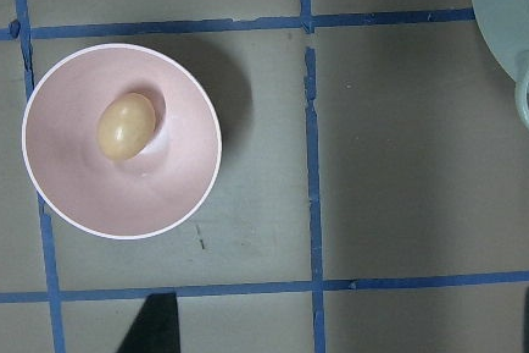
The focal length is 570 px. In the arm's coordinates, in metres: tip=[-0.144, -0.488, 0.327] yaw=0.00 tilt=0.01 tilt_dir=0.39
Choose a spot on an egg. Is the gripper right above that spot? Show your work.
Egg: pixel (127, 121)
Where the gripper would land: (315, 127)
Gap right in the picture ≈ -0.150 m
Gap up in the picture ≈ 0.014 m
Picture right, in the arm's axes = (cos(yaw), sin(yaw)) = (cos(0.00), sin(0.00)) = (1.000, 0.000)
Picture up, in the arm's axes = (-sin(yaw), cos(yaw)) = (0.000, 1.000)
Move = gap right × picture right + gap up × picture up = -0.150 × (1.000, 0.000) + 0.014 × (0.000, 1.000) = (-0.150, 0.014) m
New position = tip + move = (-0.144, -0.488) + (-0.150, 0.014) = (-0.294, -0.474) m
Length of the move = √((-0.150)² + 0.014²) = 0.151 m
Lined up (within 0.02 m)? 0.151 ≥ 0.02, so no
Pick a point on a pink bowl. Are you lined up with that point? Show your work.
Pink bowl: pixel (138, 197)
Where the gripper would land: (315, 127)
Gap right in the picture ≈ -0.149 m
Gap up in the picture ≈ -0.052 m
Picture right, in the arm's axes = (cos(yaw), sin(yaw)) = (cos(0.00), sin(0.00)) = (1.000, 0.000)
Picture up, in the arm's axes = (-sin(yaw), cos(yaw)) = (0.000, 1.000)
Move = gap right × picture right + gap up × picture up = -0.149 × (1.000, 0.000) + (-0.052) × (0.000, 1.000) = (-0.149, -0.052) m
New position = tip + move = (-0.144, -0.488) + (-0.149, -0.052) = (-0.293, -0.540) m
Length of the move = √((-0.149)² + (-0.052)²) = 0.158 m
Lined up (within 0.02 m)? 0.158 ≥ 0.02, so no
